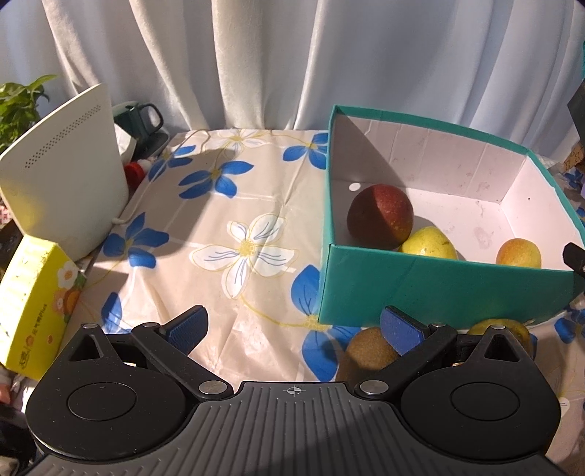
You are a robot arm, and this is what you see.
Determine whether the spot at pixel (x=295, y=297) or the spot at pixel (x=367, y=280) is closer to the camera. Return JSON. Answer: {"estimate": "spot at pixel (x=367, y=280)"}
Could you tell me how far apart the spot at pixel (x=190, y=258) and the spot at pixel (x=295, y=297) really are? I need it in millimeters. Return JSON. Answer: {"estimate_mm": 120}
Give me the range from the camera to the spot at pixel (x=190, y=258). I need it in millimeters. Return JSON. Answer: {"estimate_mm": 278}
The spot at pixel (x=108, y=153) is how far from the camera? I need it in millimeters. Return JSON. Answer: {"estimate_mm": 292}
Can you estimate how far the spot at pixel (x=108, y=153) is from the spot at pixel (x=106, y=202)? I need it in millimeters. Return JSON. Answer: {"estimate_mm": 67}
